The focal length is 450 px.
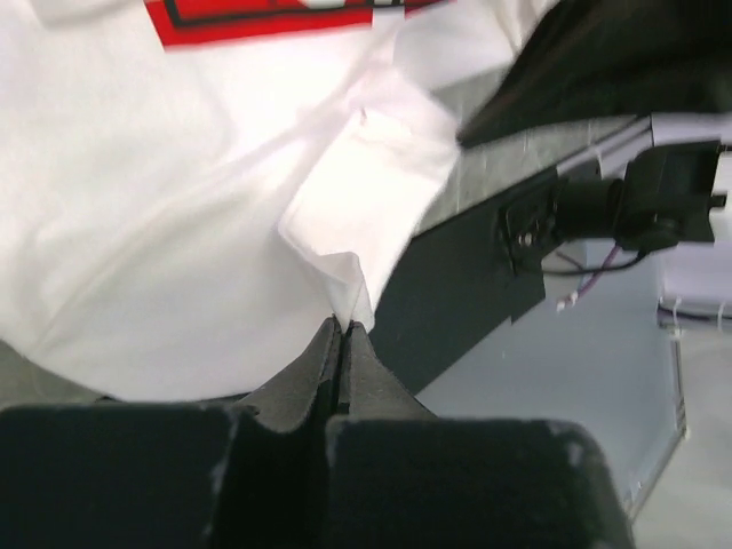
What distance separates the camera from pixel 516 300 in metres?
0.444

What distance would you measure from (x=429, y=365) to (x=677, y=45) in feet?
0.912

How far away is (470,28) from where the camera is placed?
0.381m

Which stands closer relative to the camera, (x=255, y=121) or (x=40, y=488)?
(x=40, y=488)

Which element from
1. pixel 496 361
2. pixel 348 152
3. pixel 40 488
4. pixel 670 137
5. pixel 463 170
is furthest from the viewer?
pixel 670 137

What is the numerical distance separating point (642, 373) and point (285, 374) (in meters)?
0.723

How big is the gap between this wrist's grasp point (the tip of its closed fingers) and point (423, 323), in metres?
0.222

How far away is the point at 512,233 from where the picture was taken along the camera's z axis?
0.425 meters

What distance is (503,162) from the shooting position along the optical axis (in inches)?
16.71

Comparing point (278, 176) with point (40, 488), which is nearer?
point (40, 488)

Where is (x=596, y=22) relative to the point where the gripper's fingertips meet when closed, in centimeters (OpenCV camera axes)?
(8.5, -10.4, 0.1)

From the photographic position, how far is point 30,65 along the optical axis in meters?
0.198

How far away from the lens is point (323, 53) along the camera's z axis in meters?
0.292

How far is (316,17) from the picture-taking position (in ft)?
0.944

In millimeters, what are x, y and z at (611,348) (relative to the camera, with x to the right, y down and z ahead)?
(327, 94, 589)

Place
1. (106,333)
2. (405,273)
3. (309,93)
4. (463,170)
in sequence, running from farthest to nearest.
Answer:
(463,170)
(405,273)
(309,93)
(106,333)

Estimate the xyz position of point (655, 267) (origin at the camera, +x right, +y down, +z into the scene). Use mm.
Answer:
(439, -16, 668)

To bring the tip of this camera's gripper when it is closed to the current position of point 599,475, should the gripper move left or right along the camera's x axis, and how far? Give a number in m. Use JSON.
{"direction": "right", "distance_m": 0.023}

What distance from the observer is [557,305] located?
0.494 meters

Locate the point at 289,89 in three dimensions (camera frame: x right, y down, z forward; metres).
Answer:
(-0.047, -0.117, 0.279)

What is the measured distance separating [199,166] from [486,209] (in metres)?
0.260

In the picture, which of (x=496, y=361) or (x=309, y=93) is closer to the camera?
(x=309, y=93)

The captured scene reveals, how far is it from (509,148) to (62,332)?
387 millimetres

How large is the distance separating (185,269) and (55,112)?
3.67 inches

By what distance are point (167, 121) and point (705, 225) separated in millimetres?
400

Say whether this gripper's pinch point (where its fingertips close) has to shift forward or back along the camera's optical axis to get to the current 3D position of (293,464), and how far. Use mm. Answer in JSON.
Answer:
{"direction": "back", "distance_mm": 101}

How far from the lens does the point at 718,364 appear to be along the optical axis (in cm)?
78.7
